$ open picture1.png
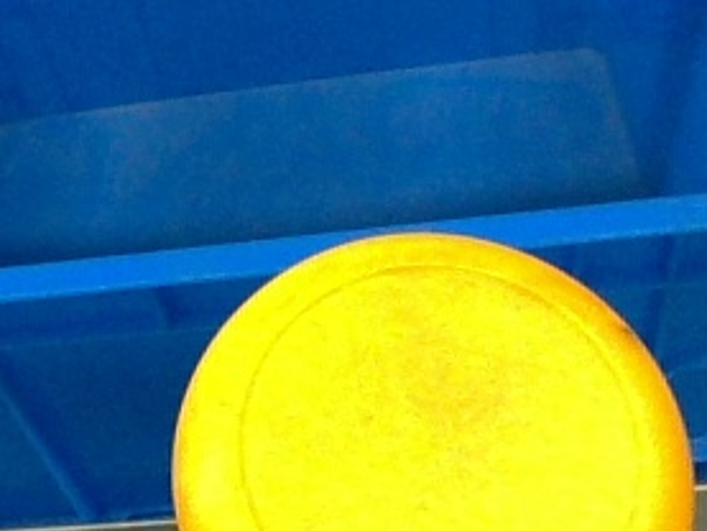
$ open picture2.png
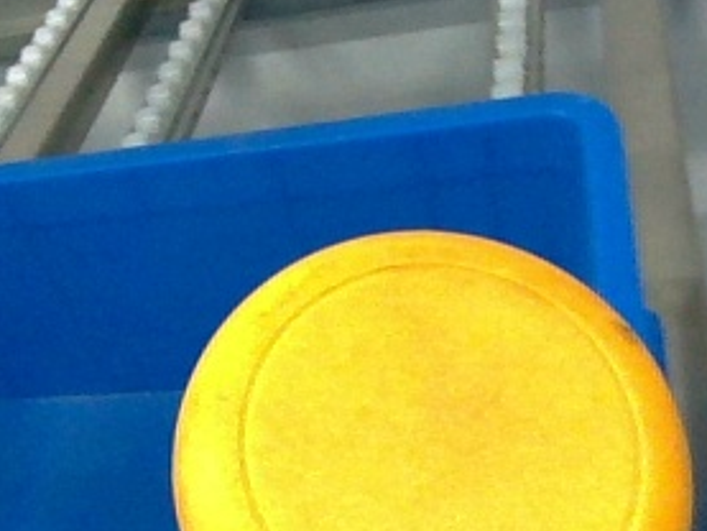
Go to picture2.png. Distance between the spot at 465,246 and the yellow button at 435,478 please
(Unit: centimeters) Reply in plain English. Roughly 1.9 cm in a straight line.
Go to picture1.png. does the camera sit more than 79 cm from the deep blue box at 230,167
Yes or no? no
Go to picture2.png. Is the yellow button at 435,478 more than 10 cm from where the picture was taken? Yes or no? no
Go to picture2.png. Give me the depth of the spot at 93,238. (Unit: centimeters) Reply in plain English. 49.8 cm.
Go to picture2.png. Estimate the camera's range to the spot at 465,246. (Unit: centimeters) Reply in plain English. Somewhere near 7.8 cm.
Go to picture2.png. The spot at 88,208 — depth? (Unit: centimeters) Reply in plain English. Depth: 48.5 cm.
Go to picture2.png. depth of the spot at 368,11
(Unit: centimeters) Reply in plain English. Maybe 106.6 cm.
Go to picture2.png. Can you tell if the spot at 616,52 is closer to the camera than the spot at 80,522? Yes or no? no
